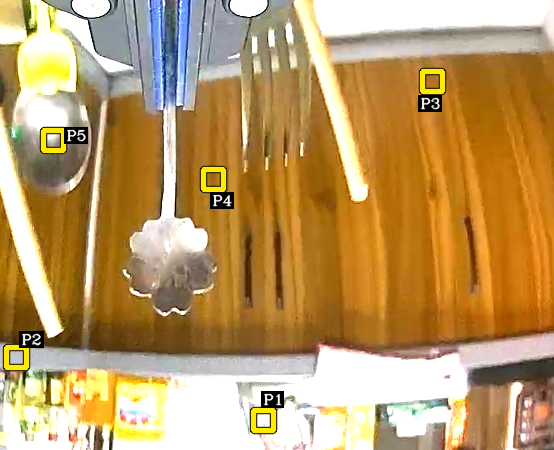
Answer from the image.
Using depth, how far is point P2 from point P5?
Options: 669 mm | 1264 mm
669 mm
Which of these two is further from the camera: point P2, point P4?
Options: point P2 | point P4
point P4
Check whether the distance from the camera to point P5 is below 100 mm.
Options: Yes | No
No
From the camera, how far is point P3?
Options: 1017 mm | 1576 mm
1017 mm
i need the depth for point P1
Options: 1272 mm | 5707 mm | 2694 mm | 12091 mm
1272 mm
